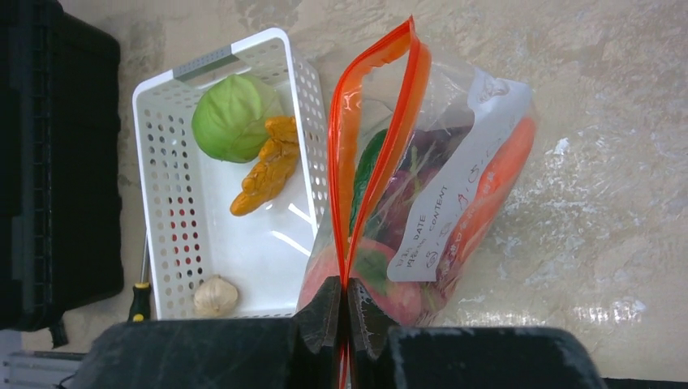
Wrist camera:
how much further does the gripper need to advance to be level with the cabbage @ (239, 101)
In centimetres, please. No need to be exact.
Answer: approximately 24 cm
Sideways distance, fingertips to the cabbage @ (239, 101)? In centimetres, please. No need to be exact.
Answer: left by 10 cm
